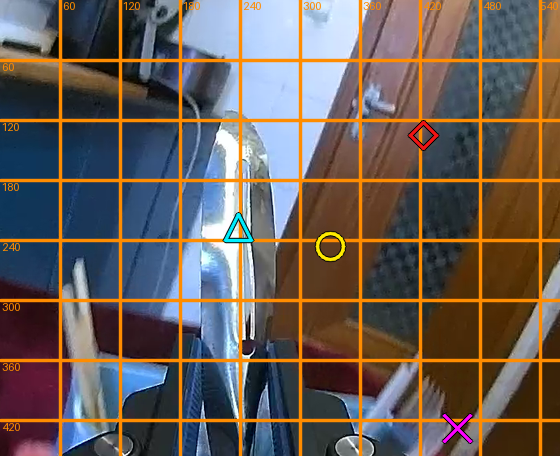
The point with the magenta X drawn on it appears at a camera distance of 61.4 inches.
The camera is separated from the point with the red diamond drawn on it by 57.4 inches.
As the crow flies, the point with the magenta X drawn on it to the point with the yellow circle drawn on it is 31.1 inches.
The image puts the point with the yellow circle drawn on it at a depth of 61.2 inches.
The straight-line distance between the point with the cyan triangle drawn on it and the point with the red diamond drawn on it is 56.3 inches.
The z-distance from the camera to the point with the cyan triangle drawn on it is 5.1 inches.
